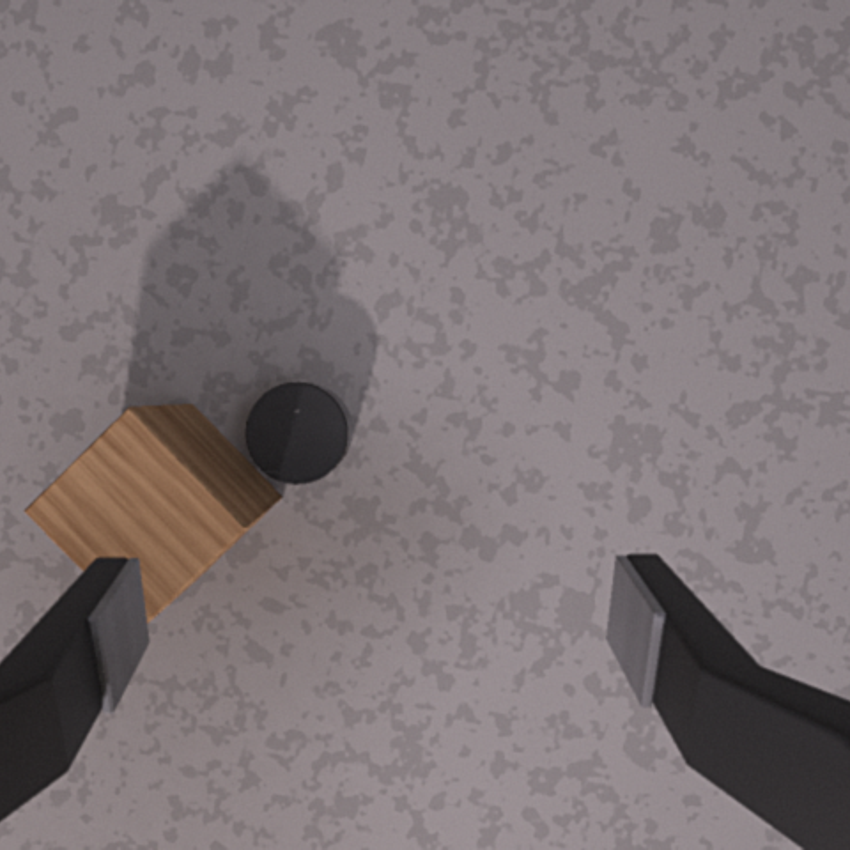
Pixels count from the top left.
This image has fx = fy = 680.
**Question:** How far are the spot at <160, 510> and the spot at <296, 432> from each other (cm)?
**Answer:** Approximately 4.9 centimeters.

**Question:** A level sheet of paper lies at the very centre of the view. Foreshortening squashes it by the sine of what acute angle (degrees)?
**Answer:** Approximately 87 deg.

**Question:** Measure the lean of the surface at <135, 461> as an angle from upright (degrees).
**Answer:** Approximately 90 deg.

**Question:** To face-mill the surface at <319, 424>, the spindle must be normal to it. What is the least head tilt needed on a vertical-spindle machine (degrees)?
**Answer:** Approximately 0 deg.

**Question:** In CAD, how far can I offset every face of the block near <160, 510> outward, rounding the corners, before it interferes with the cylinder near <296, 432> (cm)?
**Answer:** Approximately 0.6 centimeters.

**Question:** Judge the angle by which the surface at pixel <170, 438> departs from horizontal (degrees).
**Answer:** Approximately 89 deg.

